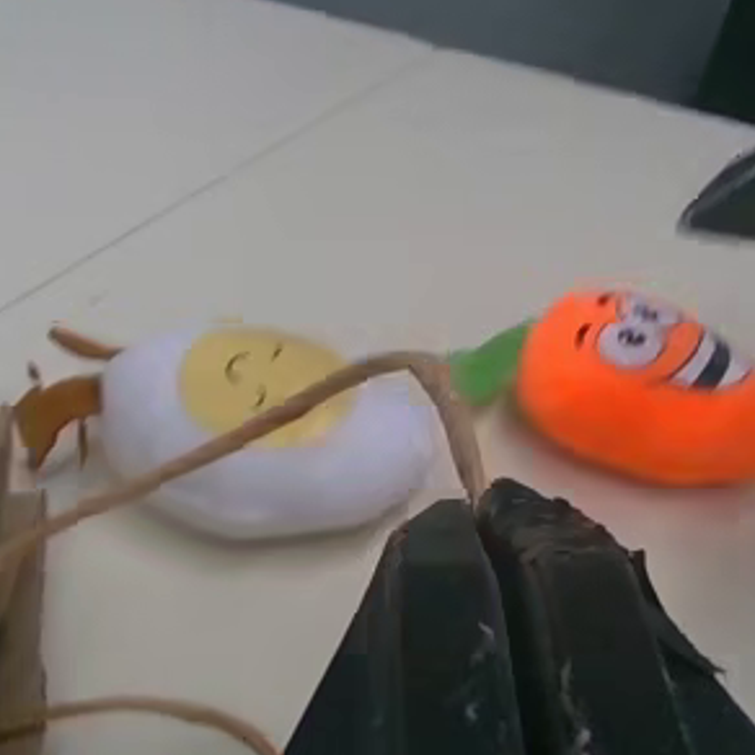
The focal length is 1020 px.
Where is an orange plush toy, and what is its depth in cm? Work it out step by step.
Location: (629, 383)
Opposite edges: (611, 465), (707, 331)
Apparent span = √((707 − 611)² + (465 − 331)²) = 165 px
True span ≈ 5.2 cm
Distance from the camera = focal length × true span / apparent span = 1020 × 5.2 / 165 = 32.1 cm
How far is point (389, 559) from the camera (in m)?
0.079
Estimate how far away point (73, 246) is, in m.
0.411
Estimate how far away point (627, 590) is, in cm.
7.3
